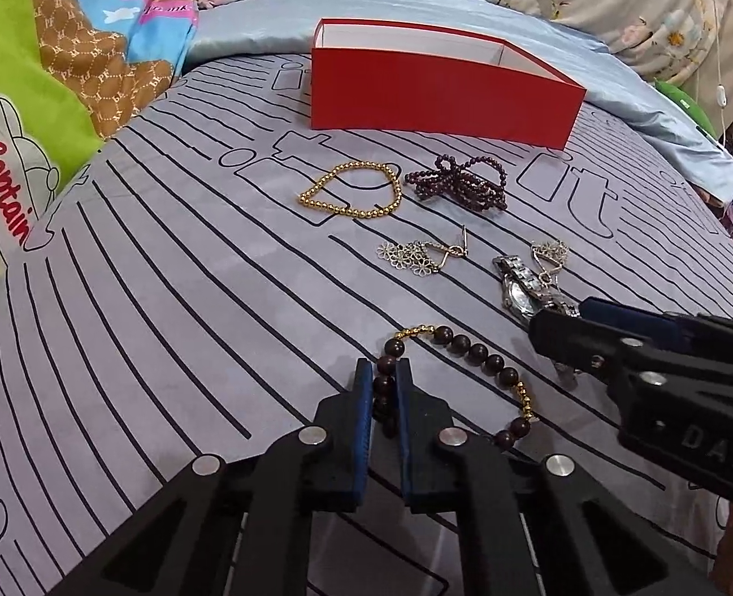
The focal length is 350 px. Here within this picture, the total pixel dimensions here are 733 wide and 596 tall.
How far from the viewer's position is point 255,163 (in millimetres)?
208

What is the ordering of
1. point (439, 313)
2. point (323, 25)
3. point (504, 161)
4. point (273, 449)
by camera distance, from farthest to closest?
1. point (323, 25)
2. point (504, 161)
3. point (439, 313)
4. point (273, 449)

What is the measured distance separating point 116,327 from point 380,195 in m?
0.159

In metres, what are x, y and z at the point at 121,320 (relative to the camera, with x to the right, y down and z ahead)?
(-0.114, 0.012, 0.133)

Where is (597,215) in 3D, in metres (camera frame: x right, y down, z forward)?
(0.167, -0.058, 0.207)

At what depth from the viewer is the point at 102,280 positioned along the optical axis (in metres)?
0.144

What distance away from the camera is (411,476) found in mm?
72

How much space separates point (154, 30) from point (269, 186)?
43.2cm

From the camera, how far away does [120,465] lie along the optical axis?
0.097 metres

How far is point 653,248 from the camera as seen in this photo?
19.2 cm

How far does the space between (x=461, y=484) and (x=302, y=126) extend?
0.259 m

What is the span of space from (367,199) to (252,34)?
0.365 m

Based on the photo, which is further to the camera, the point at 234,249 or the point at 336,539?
the point at 234,249

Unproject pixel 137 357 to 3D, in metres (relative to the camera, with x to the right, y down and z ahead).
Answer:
(-0.098, 0.027, 0.124)

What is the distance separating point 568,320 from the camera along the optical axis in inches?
4.49

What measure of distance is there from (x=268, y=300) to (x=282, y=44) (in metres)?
0.397

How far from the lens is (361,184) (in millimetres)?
201

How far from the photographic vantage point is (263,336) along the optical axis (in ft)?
0.452

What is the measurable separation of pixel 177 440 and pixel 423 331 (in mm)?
108

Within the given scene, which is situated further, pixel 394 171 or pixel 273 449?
pixel 394 171

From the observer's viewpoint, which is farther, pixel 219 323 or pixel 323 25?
pixel 323 25

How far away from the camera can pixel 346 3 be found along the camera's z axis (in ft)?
1.878

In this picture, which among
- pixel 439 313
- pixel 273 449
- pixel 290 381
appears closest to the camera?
pixel 273 449
